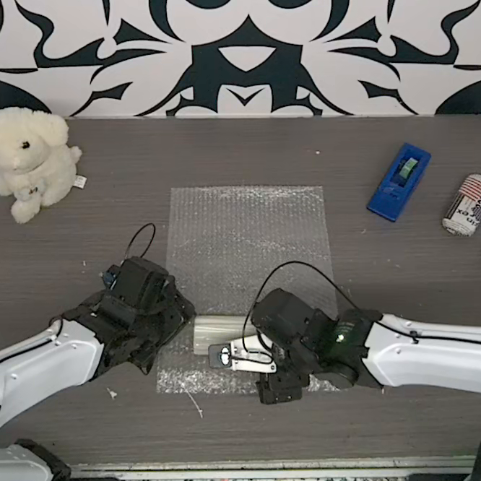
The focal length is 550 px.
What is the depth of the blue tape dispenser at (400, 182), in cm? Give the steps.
True size ≈ 15.5 cm
Endpoints: (380, 216), (420, 149)
Size in the image = √((420 − 380)² + (216 − 149)²) = 78 px
Distance from the camera = focal length × true size / size in the image = 550 × 15.5 / 78 = 109.3 cm
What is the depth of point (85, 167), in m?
1.133
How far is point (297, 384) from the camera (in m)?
0.768
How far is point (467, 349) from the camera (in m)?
0.519
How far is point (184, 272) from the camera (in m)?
0.985
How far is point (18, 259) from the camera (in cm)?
103.9
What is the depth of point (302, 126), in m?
1.262
